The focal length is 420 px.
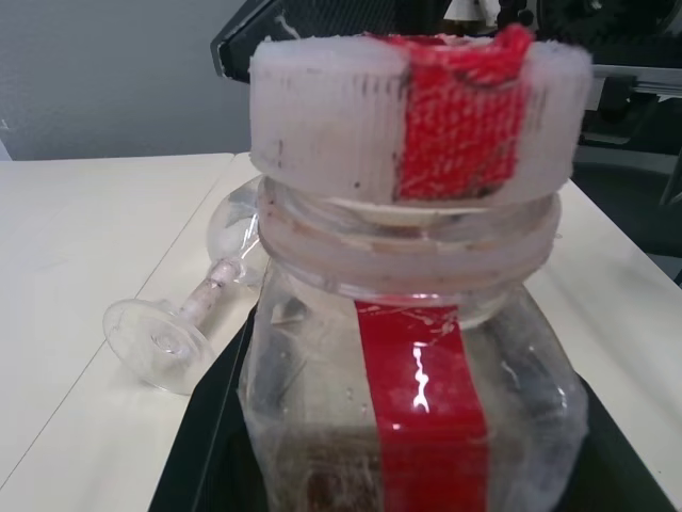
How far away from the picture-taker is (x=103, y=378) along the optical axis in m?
0.25

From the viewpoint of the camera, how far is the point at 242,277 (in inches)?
12.00

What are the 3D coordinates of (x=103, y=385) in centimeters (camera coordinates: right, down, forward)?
(-14.2, 7.6, 24.8)

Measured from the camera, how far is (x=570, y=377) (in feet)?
0.22

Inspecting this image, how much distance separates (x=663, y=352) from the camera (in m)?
0.24

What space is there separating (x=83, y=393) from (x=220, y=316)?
90 mm

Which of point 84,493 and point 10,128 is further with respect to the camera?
point 10,128

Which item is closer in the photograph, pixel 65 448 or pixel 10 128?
pixel 65 448

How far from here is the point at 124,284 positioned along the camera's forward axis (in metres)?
0.33

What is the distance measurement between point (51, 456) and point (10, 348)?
109 mm

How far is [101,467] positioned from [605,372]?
0.27 meters

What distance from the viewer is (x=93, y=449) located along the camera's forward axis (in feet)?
0.70

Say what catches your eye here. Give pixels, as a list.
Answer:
- wine glass (176, 332)

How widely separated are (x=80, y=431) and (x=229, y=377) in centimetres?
21.2

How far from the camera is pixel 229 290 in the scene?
30.6 centimetres

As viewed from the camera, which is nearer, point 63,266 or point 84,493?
point 84,493

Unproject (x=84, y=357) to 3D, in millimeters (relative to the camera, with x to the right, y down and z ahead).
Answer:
(-165, 65, 267)

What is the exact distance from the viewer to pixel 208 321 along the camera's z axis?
0.28 m
